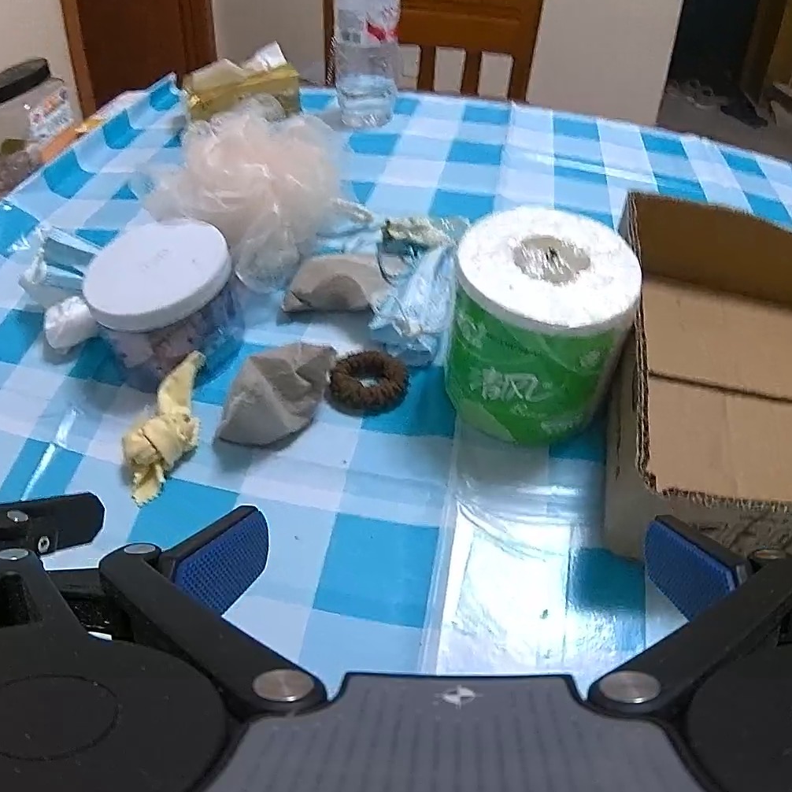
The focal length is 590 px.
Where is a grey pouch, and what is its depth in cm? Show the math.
Location: (279, 385)
Opposite edges: (258, 445), (293, 343)
Span in the image = √((293 - 258)² + (445 - 343)²) = 108 px
True span ≈ 6.2 cm
Distance from the camera = focal length · true span / span in the image = 590 · 6.2 / 108 = 33.9 cm
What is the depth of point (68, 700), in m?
0.04
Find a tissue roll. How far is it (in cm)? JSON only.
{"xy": [546, 282], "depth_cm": 28.6}
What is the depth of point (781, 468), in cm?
32.4
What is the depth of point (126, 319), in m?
0.30
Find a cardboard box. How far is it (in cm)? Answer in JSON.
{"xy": [786, 403], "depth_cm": 35.9}
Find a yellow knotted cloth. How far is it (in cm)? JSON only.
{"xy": [157, 442], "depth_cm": 29.6}
